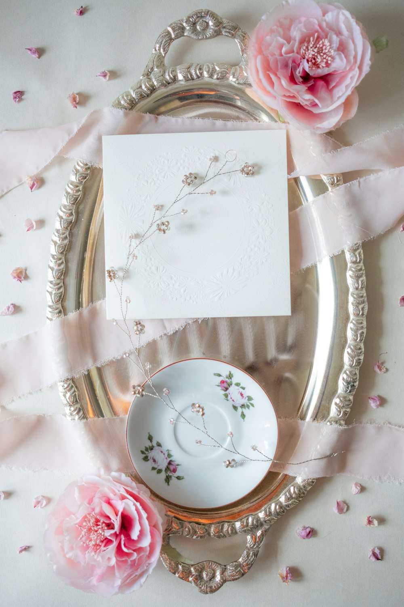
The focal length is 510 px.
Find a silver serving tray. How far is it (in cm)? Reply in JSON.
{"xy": [251, 345], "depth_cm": 46.9}
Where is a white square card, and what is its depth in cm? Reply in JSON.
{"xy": [210, 227], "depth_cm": 45.8}
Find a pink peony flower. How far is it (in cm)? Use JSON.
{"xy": [105, 534], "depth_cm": 41.3}
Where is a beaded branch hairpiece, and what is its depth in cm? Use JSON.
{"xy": [140, 325], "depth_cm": 46.1}
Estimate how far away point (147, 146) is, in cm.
46.0
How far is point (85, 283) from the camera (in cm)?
47.2
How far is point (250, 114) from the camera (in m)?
0.472
